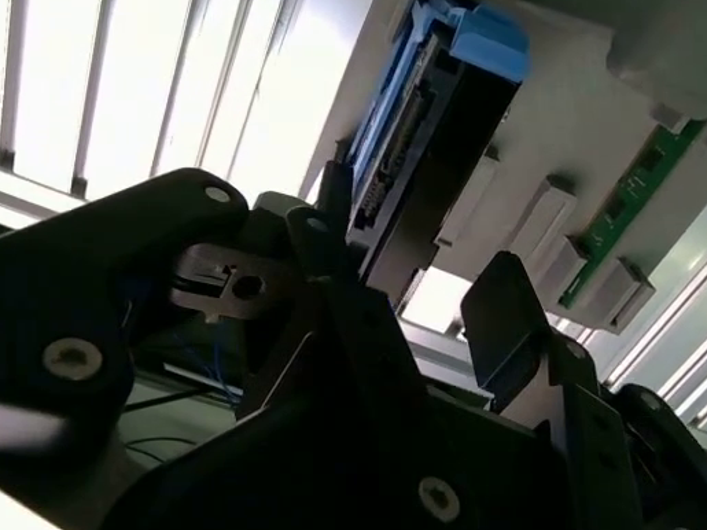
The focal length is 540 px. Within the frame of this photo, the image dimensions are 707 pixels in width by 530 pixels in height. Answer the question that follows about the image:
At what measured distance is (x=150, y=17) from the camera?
0.872 feet

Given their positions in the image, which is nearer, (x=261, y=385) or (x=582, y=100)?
(x=261, y=385)

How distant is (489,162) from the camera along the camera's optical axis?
10.73 inches

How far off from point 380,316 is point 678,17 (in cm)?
10.1

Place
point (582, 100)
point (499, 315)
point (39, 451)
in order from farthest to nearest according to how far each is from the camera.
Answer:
point (582, 100)
point (499, 315)
point (39, 451)

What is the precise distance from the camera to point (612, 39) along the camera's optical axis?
0.457 feet

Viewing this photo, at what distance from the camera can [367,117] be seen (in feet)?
0.876

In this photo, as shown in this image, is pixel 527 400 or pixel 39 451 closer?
pixel 39 451

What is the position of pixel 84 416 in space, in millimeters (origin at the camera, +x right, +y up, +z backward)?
(-30, -17, -62)

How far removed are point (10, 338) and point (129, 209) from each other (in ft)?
0.114

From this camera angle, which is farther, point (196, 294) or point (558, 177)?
point (558, 177)

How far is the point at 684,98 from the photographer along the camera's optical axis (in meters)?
0.131

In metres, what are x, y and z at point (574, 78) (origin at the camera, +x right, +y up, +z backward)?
(0.108, 0.091, -0.260)

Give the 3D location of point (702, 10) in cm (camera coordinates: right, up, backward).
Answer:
(8.0, 5.8, -12.1)

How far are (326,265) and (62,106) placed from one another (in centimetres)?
25.2

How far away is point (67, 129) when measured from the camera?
29.7 cm

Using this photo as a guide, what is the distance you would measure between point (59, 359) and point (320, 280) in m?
0.043

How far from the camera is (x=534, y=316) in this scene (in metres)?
0.124

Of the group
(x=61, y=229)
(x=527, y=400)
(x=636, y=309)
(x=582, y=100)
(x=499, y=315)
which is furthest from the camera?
(x=636, y=309)

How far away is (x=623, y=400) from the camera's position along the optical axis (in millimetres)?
114

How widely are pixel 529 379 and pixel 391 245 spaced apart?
5.0 centimetres

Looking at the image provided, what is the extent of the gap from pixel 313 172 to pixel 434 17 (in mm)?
163

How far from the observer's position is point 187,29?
26.7 cm
